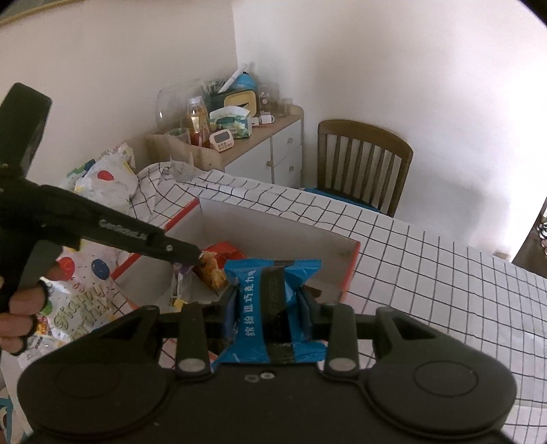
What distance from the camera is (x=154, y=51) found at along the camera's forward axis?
0.647 metres

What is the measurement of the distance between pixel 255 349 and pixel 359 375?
0.058 meters

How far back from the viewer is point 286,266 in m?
0.138

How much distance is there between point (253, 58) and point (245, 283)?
3.927ft

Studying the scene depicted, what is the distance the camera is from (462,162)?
797 mm

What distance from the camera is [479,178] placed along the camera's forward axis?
78.3 cm

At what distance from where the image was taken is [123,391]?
4.2cm

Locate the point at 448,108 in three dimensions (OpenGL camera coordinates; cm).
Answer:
(69.3, 48.2, -71.0)

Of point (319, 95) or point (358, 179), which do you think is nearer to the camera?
point (319, 95)

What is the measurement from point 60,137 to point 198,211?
532 mm

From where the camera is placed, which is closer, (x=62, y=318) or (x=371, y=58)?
(x=62, y=318)

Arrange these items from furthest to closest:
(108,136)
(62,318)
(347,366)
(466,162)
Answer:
(466,162)
(108,136)
(62,318)
(347,366)

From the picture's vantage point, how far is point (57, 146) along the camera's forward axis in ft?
1.645

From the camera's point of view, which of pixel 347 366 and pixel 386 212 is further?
pixel 386 212

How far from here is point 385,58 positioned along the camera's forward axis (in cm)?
72.7

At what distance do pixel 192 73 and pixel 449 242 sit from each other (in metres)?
1.027

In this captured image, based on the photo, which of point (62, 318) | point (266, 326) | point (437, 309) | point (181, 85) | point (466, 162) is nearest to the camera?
point (266, 326)

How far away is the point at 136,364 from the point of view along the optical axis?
52 mm

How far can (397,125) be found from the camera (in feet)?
2.875

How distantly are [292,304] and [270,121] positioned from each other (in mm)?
940

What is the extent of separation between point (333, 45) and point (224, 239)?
907 mm

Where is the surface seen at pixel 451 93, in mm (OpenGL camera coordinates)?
(692, 532, -667)

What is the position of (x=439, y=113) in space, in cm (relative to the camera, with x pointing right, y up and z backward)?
(66.3, 46.7, -74.6)
